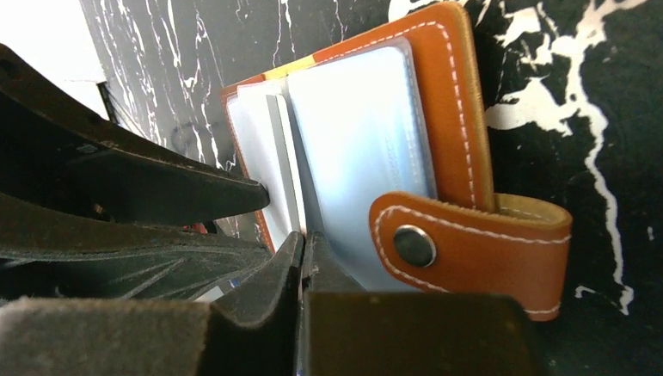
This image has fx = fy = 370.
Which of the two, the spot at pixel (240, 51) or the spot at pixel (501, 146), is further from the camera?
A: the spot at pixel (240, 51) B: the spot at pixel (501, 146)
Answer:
A
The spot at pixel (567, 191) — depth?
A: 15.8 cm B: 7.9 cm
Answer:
B
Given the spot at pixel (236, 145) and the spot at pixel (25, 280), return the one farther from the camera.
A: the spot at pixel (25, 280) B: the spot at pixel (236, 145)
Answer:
B
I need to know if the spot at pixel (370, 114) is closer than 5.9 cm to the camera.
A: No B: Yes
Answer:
A
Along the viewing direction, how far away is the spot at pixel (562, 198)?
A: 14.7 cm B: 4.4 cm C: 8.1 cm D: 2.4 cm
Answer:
C
